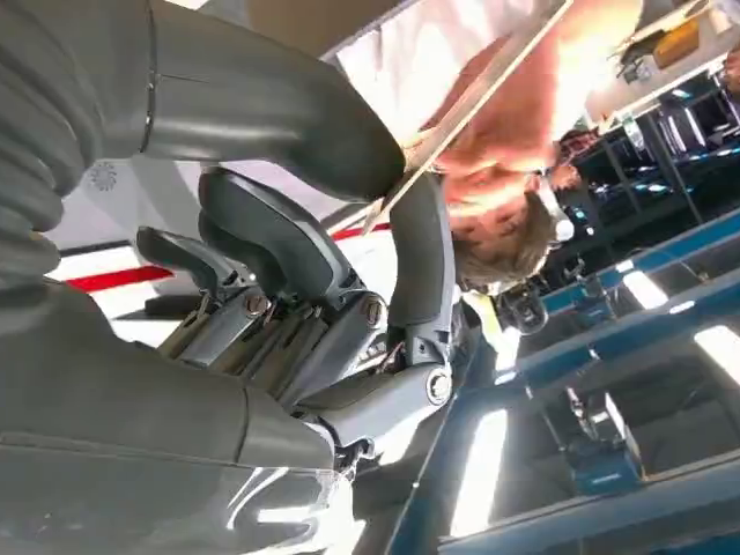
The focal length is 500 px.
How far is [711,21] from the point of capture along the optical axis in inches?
91.97

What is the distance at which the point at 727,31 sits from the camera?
7.692 ft

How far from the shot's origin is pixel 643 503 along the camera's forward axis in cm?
194.4

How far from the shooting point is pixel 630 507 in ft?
6.432

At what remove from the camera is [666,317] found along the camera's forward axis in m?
3.413

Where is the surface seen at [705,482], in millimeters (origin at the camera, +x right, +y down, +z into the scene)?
(1322, 810, 1862)

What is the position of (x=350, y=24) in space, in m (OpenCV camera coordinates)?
(-0.011, -0.146, 0.290)

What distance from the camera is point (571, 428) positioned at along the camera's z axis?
2109 millimetres

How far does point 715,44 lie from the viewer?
236.5 centimetres

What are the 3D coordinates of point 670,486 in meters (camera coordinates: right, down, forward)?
(1.203, 0.839, 1.908)

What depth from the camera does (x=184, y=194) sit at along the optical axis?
4.952 feet

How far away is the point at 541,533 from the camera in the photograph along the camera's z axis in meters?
2.102
